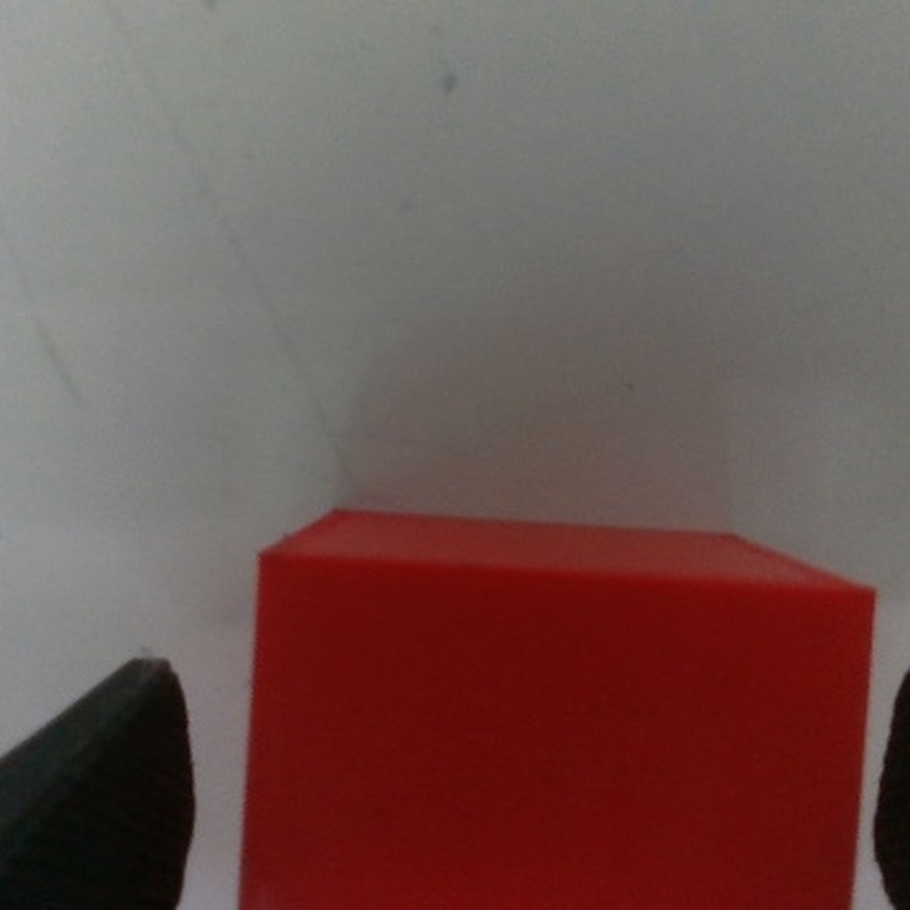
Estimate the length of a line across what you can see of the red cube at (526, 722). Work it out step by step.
True size ≈ 5.3 cm
Endpoints: (253, 707), (864, 741)
Size in the image = √((864 - 253)² + (741 - 707)²) = 612 px
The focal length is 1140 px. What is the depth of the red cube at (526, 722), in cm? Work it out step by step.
Depth = focal length · true size / size in the image = 1140 · 5.3 / 612 = 9.9 cm
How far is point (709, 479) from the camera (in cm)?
14.0
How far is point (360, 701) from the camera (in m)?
0.098
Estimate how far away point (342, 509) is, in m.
0.139
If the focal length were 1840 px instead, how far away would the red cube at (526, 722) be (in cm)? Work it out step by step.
Depth = focal length · true size / size in the image = 1840 · 5.3 / 612 = 15.9 cm
